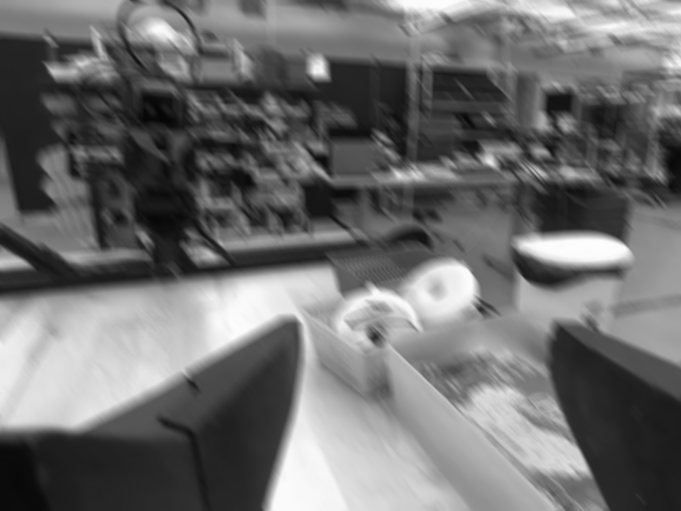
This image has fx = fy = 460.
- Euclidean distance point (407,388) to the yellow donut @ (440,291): 0.15 metres
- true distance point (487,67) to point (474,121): 0.66 metres
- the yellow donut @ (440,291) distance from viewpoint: 0.48 metres
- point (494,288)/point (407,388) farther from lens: point (494,288)
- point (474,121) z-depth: 4.88 metres
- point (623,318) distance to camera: 2.51 metres
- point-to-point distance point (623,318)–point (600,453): 2.91 metres
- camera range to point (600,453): 0.08 metres
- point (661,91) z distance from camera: 5.16 metres
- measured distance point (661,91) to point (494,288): 4.23 metres
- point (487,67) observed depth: 4.97 metres
